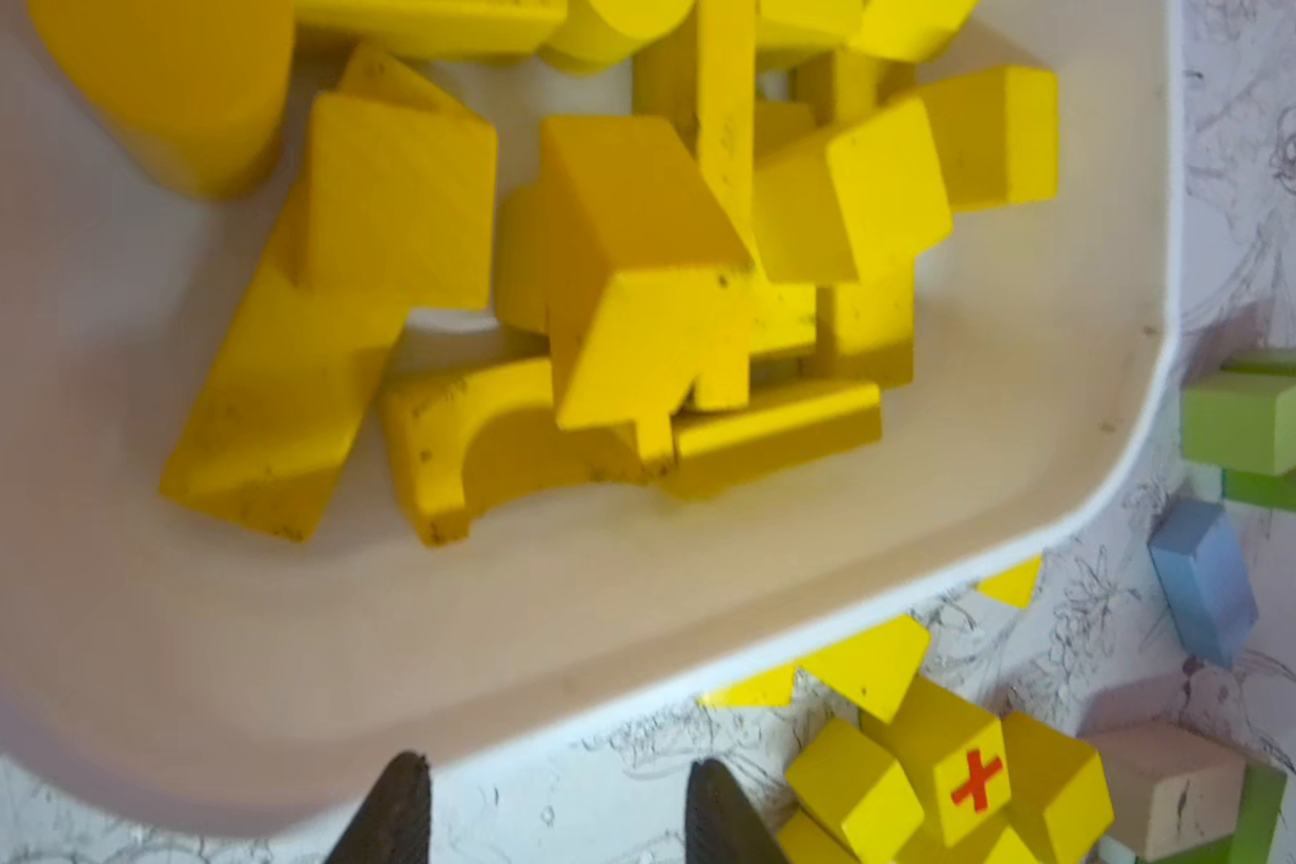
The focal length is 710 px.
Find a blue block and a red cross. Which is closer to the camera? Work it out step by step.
Blue block: pixel (1196, 548), depth ≈ 27.2 cm
Red cross: pixel (979, 770), depth ≈ 21.1 cm
Depths: 21.1 < 27.2
Closer to the camera: red cross
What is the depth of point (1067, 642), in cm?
27.1
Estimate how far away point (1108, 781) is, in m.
0.267
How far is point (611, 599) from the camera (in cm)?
14.3
